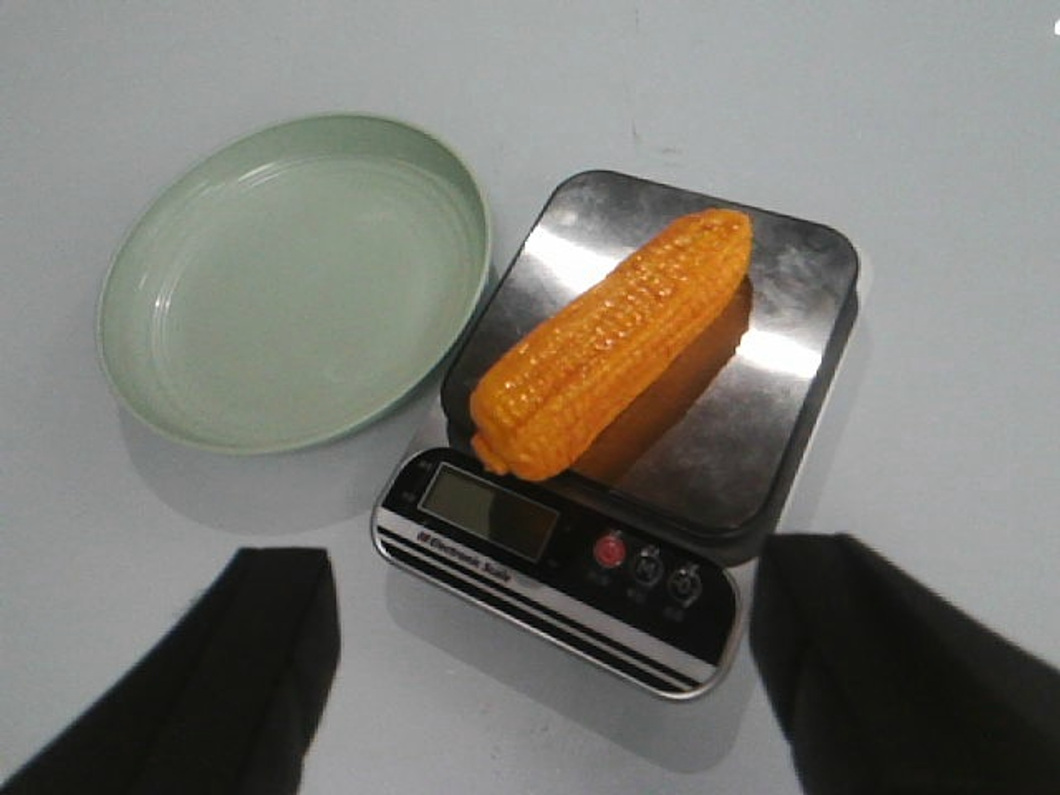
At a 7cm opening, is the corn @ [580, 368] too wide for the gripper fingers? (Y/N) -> N
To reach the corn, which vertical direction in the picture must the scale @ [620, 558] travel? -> up
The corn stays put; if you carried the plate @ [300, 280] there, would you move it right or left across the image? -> right
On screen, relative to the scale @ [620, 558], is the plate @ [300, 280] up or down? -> up
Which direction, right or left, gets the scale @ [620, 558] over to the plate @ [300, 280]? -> left
